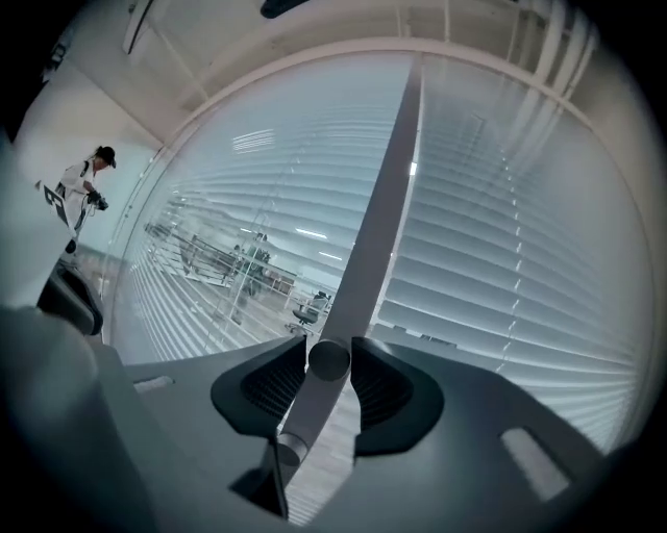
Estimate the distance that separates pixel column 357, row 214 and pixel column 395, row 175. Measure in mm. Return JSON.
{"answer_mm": 61}
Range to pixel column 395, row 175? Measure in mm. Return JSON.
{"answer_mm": 152}
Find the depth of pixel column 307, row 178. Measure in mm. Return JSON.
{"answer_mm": 223}
